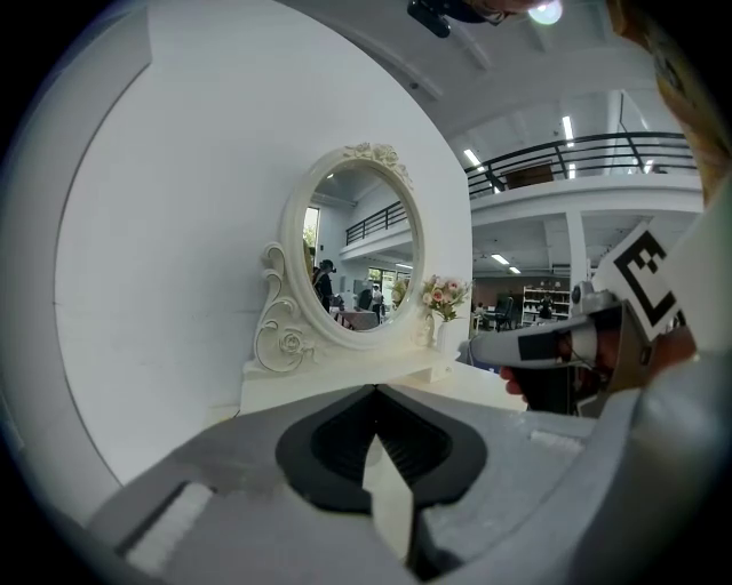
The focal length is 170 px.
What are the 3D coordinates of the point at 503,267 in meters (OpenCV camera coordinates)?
(4.421, -0.877, 4.748)

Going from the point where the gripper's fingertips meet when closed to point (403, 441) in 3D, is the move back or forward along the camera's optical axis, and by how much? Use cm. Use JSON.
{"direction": "back", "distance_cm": 3.6}

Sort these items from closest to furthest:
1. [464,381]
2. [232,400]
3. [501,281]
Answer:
[232,400] < [464,381] < [501,281]

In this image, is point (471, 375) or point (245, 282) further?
point (471, 375)

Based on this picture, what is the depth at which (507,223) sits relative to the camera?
7.580 feet

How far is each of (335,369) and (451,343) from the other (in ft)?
2.215

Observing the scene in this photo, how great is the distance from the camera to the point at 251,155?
0.329 m

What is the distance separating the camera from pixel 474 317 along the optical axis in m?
4.915

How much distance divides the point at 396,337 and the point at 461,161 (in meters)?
5.334

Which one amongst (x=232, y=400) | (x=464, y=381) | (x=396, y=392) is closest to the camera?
(x=396, y=392)

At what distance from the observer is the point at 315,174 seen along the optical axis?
39.4 centimetres

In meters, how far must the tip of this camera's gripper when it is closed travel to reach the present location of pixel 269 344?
0.356

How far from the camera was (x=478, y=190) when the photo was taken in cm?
267.9

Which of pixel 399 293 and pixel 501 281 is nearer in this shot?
pixel 399 293

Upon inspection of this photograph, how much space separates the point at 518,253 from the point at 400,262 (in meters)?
5.312

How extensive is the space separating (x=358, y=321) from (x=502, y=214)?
3087mm

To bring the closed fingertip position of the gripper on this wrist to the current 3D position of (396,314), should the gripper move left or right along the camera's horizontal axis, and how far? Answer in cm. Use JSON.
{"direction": "right", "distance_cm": 9.5}

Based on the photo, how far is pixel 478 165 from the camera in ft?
8.438

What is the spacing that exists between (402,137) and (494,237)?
12.618 feet

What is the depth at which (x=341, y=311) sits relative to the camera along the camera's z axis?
0.501 meters

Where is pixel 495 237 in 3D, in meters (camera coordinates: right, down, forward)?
(2.893, -1.311, 3.284)

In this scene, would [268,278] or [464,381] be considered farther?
[464,381]

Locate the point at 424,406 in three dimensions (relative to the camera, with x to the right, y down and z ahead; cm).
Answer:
(2.8, 5.6, 7.5)

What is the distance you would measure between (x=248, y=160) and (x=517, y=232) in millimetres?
4209

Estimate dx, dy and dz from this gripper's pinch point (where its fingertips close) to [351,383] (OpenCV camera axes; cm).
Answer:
(-4.8, 16.6, 28.8)

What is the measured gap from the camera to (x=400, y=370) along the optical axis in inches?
18.89

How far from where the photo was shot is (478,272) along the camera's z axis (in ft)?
17.380
